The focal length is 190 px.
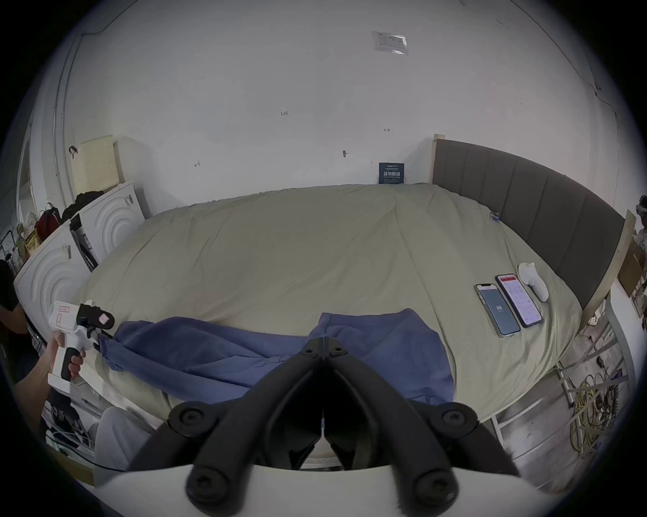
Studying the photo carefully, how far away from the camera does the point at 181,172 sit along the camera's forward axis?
3.375 feet

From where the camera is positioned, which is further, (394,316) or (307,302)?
(307,302)

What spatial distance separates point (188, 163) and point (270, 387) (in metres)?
1.493

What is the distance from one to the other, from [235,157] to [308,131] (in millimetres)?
484

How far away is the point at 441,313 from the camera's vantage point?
0.312 metres

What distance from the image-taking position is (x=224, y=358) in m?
0.251

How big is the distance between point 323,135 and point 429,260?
96.1 centimetres

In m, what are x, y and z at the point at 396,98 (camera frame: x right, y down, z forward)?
(0.448, -0.986, 0.843)

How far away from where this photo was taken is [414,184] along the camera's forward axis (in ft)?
3.431

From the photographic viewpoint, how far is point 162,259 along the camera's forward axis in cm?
52.7

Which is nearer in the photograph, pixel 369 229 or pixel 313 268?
pixel 313 268

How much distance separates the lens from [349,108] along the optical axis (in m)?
0.899

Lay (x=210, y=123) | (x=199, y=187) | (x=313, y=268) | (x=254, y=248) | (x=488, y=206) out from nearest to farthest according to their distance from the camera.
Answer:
(x=313, y=268)
(x=254, y=248)
(x=488, y=206)
(x=210, y=123)
(x=199, y=187)

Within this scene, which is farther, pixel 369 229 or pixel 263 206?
pixel 263 206

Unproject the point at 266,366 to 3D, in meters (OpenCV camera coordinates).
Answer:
(-0.084, 0.156, 0.243)

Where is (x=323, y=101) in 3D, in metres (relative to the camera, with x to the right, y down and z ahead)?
(0.000, -0.919, 0.868)

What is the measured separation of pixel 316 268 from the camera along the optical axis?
44.3 cm

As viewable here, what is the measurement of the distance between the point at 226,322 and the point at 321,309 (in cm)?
18.8

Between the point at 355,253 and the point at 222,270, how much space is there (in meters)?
0.349

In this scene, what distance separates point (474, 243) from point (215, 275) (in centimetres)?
75.3

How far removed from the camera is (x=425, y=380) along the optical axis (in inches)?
7.88

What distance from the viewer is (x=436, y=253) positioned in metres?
0.456

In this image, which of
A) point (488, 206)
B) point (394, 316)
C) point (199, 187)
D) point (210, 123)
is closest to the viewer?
point (394, 316)
